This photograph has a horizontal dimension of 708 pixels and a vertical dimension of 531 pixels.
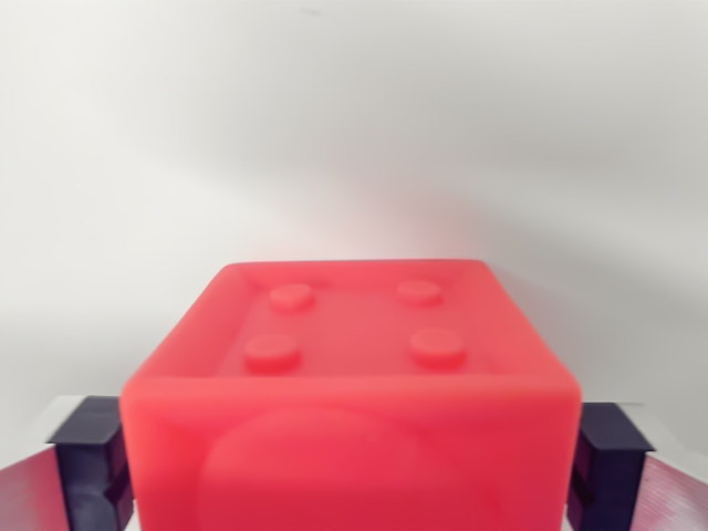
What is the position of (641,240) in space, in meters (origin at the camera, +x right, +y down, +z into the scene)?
(0.055, -0.005, 0.112)

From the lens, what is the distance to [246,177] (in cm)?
10.8

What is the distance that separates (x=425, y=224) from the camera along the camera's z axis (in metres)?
0.111

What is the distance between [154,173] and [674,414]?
0.120 meters

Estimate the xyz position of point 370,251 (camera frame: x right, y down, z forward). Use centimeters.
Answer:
(0.1, -0.3, 11.2)

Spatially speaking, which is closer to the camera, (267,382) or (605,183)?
(267,382)

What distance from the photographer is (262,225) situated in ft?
0.363

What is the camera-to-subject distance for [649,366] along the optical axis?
4.70 inches

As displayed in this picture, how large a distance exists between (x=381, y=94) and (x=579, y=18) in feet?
0.122

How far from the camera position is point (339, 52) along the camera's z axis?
10.2cm

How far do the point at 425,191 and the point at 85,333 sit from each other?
0.249 ft

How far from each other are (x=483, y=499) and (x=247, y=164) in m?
0.071

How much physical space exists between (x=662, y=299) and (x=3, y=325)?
13.5cm

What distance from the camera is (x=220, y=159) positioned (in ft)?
0.351

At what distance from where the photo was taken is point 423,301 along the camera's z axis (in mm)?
94

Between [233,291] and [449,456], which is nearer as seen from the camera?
[449,456]

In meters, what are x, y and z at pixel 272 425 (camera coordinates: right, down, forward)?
(-0.011, 0.019, 0.069)

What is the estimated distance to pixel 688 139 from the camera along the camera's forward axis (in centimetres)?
10.6

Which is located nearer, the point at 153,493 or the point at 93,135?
the point at 153,493

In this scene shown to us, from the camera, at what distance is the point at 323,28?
0.101 meters

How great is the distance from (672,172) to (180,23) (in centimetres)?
9.5
